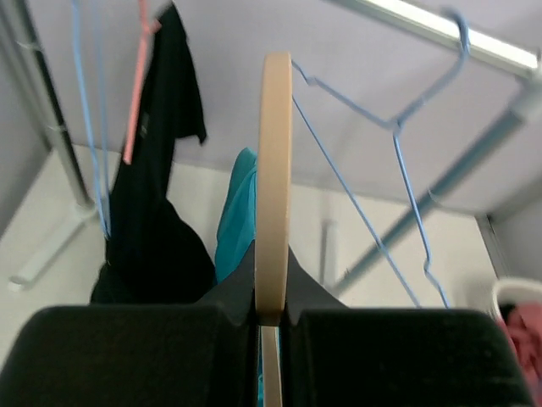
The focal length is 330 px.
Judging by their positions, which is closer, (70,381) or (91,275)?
(70,381)

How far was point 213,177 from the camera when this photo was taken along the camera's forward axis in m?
0.806

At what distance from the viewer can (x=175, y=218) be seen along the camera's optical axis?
0.686 meters

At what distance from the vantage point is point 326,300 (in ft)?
0.268

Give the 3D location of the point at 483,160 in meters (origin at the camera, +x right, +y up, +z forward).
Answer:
(0.200, 0.043, 0.312)

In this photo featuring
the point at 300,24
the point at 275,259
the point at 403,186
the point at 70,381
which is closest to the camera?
the point at 70,381

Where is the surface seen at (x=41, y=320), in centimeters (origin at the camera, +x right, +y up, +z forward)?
(-2.4, -1.2, 3.4)

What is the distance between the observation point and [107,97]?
2.164 ft

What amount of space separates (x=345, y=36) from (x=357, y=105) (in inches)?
5.85

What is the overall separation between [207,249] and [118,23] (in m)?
0.439

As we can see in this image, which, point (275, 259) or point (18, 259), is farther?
point (18, 259)

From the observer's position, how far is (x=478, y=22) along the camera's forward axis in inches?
20.76

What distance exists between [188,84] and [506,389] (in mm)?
642

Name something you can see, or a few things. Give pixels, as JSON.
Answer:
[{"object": "beige hanger", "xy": [273, 170]}]

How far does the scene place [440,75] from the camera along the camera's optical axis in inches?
23.82

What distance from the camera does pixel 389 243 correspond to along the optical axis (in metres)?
0.458

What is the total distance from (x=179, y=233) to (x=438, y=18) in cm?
55.6

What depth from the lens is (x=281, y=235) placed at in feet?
0.251
